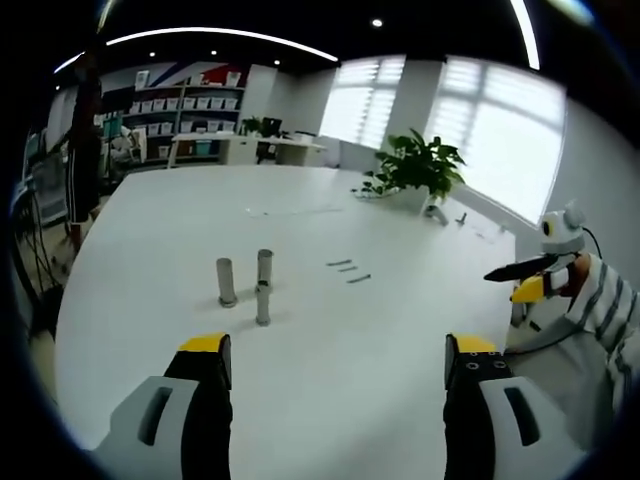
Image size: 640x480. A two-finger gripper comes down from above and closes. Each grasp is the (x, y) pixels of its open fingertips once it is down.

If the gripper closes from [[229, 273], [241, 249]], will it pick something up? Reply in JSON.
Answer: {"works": false, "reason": "misses"}

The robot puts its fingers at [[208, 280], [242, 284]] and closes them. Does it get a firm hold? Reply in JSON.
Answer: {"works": true}

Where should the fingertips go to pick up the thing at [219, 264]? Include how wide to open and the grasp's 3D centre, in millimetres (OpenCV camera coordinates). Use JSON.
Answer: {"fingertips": [[207, 276], [245, 285]], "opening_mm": 53, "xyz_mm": [-134, 44, 234]}

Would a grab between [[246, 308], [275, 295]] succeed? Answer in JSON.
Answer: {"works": true}

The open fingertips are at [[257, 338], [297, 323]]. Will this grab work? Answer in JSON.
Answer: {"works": false, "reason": "misses"}

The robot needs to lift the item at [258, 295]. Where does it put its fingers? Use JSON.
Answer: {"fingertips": [[240, 311], [283, 294]]}

